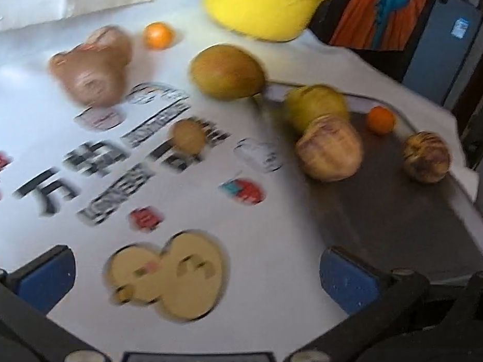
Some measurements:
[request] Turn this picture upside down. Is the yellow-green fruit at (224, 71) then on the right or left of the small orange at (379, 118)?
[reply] right
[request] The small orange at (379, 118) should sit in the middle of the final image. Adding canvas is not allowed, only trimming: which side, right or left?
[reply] left
